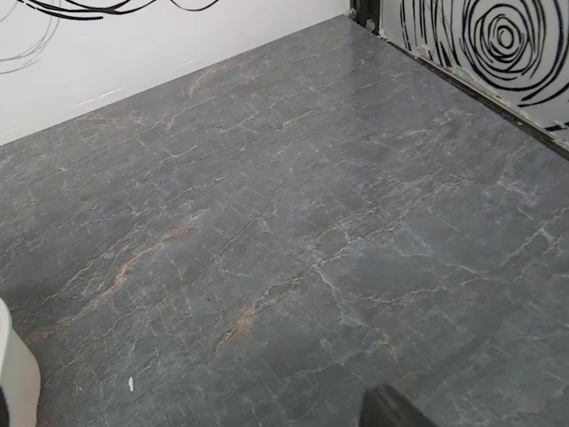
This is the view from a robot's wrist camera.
Find the real distance, not the image one, between the box at <19, 366> and the point at <441, 38>. Reply in plain English.
Answer: 52.5 centimeters
Find the real distance, not the image one, between the point at <356, 66> and the point at <394, 172>. Reply in plain English.
Answer: 16.8 centimeters
Find the real distance, not the image one, between the point at <355, 6> and the point at <27, 169>. Reply in plain English.
Answer: 49.6 centimeters
Find the real distance, not the image one, between the point at <418, 333> and the point at <77, 424>. Reply in plain English.
Answer: 21.6 centimeters
What's the distance from my viewpoint to the box at <19, 366>? Reply in plain English.
Answer: Roughly 21.6 centimeters.
